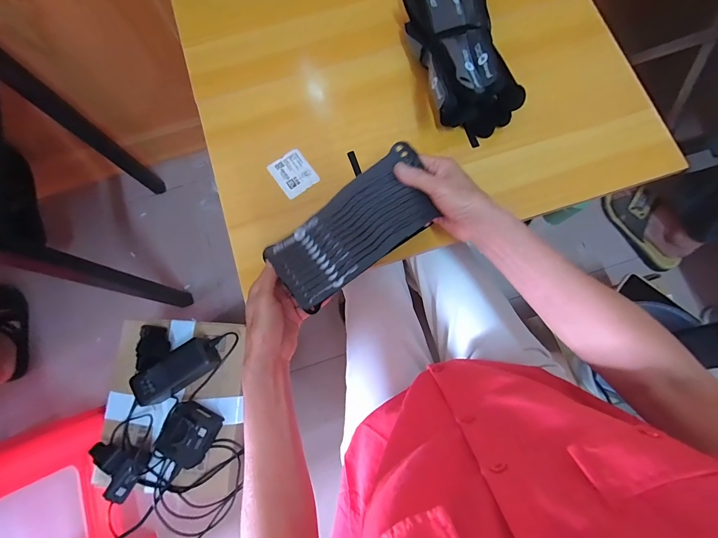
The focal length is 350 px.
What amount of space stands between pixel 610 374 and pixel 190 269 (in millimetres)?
952

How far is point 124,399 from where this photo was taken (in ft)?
2.027

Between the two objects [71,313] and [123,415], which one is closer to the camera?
[123,415]

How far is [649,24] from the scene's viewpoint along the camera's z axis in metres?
0.979

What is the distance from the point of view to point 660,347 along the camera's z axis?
0.965 feet

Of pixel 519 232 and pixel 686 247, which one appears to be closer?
pixel 519 232

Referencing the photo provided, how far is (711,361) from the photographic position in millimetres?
628

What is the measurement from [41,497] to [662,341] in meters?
1.294

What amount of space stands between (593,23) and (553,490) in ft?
2.030

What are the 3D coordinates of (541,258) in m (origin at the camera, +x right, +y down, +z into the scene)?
(0.177, -0.011, 0.337)

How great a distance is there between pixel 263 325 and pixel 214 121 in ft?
1.020

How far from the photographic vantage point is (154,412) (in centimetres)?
60.0

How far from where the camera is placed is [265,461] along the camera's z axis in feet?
1.056

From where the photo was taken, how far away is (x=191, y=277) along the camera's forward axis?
0.957 meters

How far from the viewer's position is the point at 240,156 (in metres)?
0.480

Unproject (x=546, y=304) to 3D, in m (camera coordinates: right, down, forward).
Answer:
(0.188, 0.036, 0.347)

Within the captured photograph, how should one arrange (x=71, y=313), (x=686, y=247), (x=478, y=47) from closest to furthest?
(x=478, y=47) → (x=686, y=247) → (x=71, y=313)

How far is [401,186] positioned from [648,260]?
35.60 inches

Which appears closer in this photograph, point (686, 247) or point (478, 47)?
point (478, 47)

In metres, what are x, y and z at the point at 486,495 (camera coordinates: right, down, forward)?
(0.087, 0.154, 0.236)

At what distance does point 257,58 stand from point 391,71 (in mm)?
206

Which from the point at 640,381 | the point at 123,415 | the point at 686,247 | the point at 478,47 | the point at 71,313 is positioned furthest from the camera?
the point at 71,313

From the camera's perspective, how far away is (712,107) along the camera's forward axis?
3.091 ft
